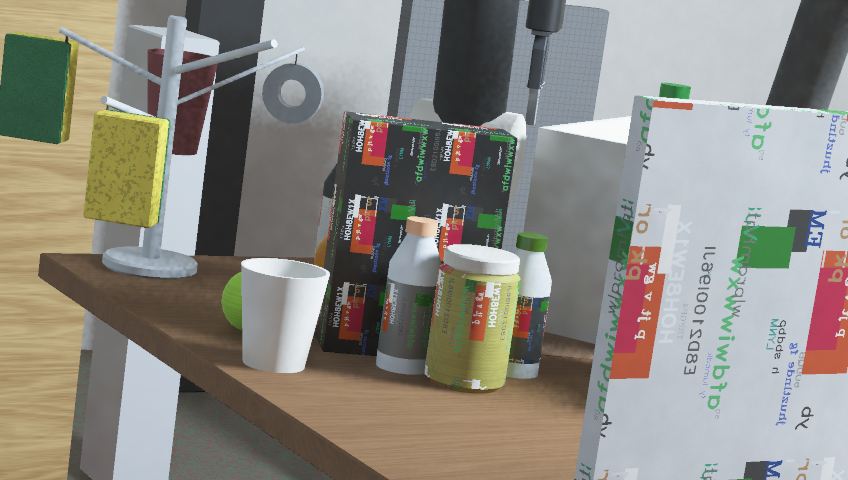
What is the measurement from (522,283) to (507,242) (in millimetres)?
2132

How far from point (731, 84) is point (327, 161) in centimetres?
123.7

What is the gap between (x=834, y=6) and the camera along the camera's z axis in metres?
1.907

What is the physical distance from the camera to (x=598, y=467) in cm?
126.4

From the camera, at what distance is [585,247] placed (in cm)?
206.9

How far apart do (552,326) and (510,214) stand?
1.894m

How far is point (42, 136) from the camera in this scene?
2135mm

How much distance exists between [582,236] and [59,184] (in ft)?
5.481

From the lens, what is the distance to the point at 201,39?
3703mm

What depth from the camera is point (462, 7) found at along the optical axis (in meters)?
2.014

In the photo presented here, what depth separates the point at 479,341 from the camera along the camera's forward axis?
1787 millimetres

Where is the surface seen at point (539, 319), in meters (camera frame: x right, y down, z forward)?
(0.113, 0.078, 1.879)

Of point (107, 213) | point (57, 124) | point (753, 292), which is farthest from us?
point (57, 124)

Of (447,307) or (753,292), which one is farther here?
(447,307)

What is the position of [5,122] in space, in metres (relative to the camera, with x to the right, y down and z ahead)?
(-0.467, -0.131, 2.138)

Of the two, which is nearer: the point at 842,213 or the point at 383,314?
the point at 842,213

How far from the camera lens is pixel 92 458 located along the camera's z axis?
12.811 ft

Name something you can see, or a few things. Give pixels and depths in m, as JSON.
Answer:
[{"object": "cup", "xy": [280, 312], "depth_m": 1.760}]
